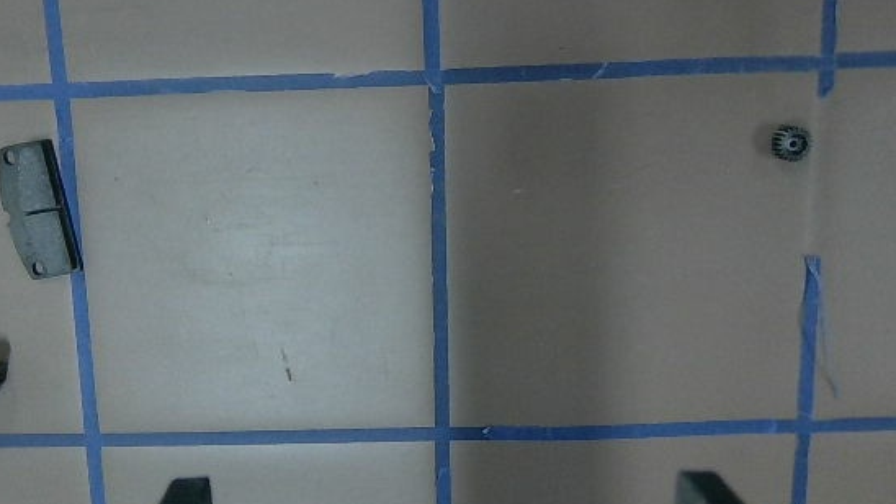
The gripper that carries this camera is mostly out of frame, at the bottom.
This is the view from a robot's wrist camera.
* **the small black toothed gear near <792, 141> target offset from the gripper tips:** 9.5 in to the right; 2.7 in up; 12.8 in forward
